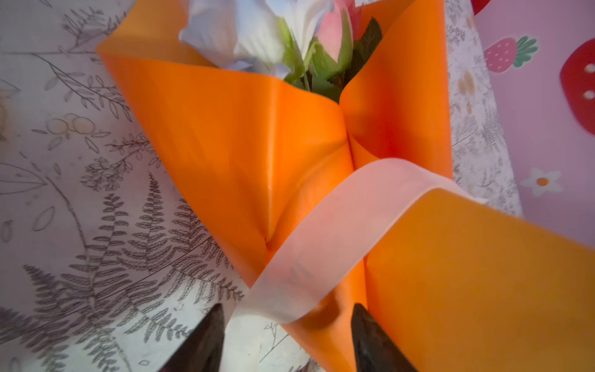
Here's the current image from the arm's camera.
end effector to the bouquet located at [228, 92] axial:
22 mm.
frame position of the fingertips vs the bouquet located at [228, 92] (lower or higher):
Lower.
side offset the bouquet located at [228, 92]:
Left 21 mm.
